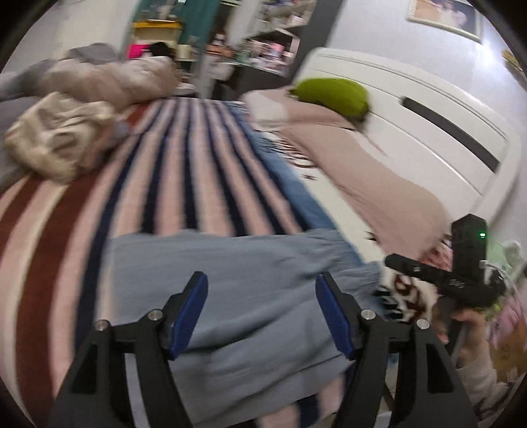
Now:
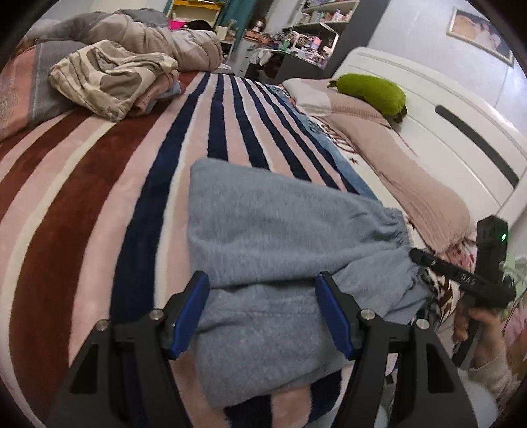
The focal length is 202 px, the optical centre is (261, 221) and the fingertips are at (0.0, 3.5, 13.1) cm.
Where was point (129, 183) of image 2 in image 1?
[73, 258]
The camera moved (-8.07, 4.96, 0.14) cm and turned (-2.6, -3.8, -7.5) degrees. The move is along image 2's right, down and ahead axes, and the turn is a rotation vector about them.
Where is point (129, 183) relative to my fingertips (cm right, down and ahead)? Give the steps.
Same point in image 1: (73, 258)
Lens distortion: too large to triangulate
Depth by eye ≈ 18.2 cm
Right of the camera ≈ -14.3 cm
Down from the camera ≈ -4.1 cm
From the fingertips = (right, down, depth) - fingertips = (-14.3, -4.1, 18.2) - (0.0, 3.5, 13.1) = (-14.3, -7.6, 5.1) cm
Is that point where the fingertips would close? no
